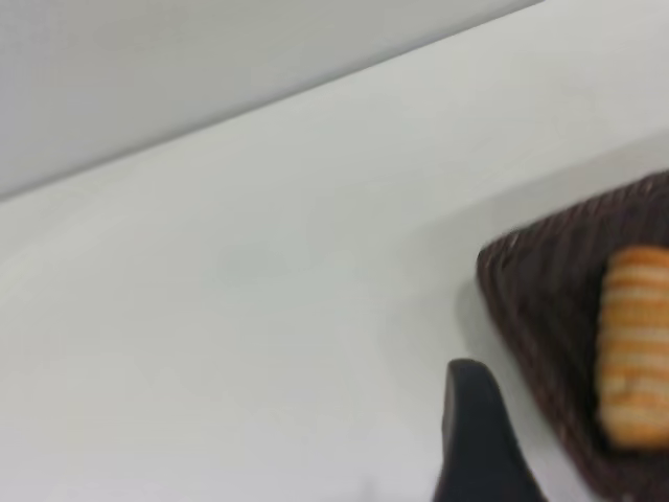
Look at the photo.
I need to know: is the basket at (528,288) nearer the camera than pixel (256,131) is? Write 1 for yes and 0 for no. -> 1
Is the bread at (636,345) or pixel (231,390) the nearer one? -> the bread at (636,345)
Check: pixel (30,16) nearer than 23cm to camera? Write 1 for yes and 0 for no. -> 0
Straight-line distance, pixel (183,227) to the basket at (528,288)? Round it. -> 30cm
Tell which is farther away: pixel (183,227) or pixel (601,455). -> pixel (183,227)
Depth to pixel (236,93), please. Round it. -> 62cm
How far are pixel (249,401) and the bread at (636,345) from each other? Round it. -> 29cm
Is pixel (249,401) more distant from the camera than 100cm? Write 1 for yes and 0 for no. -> 0
